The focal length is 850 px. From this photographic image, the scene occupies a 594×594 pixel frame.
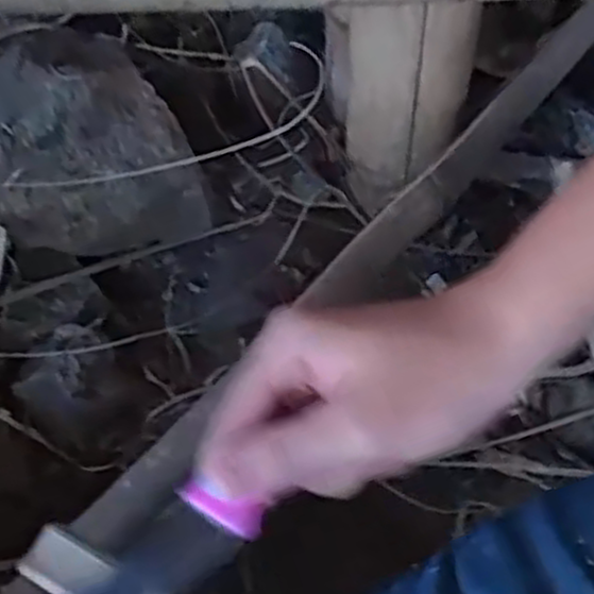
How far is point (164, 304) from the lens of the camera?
56.9cm

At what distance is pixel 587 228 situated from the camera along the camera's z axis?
292mm

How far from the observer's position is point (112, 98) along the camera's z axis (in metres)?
0.533

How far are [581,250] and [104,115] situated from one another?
13.29 inches

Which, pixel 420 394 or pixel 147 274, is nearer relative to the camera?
pixel 420 394

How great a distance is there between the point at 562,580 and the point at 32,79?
1.412 feet

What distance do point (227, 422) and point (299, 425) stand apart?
0.026 m

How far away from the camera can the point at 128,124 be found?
530mm

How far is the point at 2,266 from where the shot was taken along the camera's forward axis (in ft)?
1.737

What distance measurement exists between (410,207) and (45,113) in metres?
0.234

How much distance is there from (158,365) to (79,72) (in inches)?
7.50

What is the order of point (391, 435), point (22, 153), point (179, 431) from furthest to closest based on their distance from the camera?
point (22, 153) → point (179, 431) → point (391, 435)

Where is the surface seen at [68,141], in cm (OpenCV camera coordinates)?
(-14.1, -9.6, 52.2)

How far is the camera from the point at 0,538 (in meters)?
0.471

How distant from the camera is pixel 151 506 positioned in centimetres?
38.3

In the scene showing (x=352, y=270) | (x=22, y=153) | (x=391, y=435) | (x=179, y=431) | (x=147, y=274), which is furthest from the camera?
(x=147, y=274)

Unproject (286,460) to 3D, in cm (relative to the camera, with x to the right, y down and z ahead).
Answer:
(-0.4, 5.5, 28.6)

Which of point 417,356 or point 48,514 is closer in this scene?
point 417,356

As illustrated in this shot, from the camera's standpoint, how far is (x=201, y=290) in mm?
574

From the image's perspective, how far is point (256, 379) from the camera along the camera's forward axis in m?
0.302

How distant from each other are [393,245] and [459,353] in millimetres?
196

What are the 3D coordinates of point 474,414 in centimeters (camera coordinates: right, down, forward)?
(6.0, 4.0, 29.0)

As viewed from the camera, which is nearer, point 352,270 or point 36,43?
point 352,270
